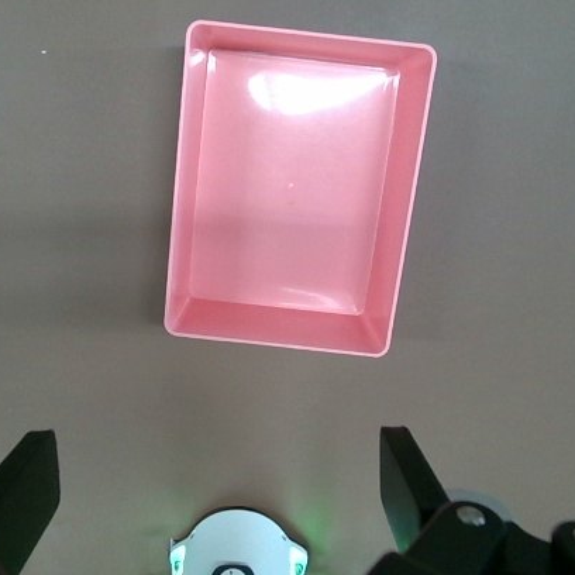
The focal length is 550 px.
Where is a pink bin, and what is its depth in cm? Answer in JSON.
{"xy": [303, 123], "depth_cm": 62.9}
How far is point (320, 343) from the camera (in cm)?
59.7
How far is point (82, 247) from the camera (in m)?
0.67
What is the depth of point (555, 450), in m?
0.71
